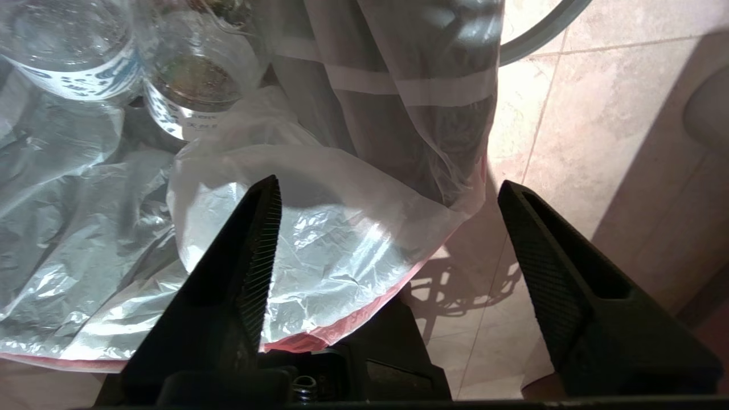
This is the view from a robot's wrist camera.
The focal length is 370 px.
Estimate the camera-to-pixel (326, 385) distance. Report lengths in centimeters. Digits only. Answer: 38.0
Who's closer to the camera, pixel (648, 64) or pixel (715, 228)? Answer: pixel (648, 64)
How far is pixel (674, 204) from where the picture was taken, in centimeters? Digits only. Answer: 64.2
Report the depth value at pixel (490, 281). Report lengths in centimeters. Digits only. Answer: 70.4
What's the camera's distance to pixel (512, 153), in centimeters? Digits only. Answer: 50.1
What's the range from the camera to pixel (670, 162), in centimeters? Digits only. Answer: 56.5
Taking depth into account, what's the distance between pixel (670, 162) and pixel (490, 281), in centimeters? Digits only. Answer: 34.8
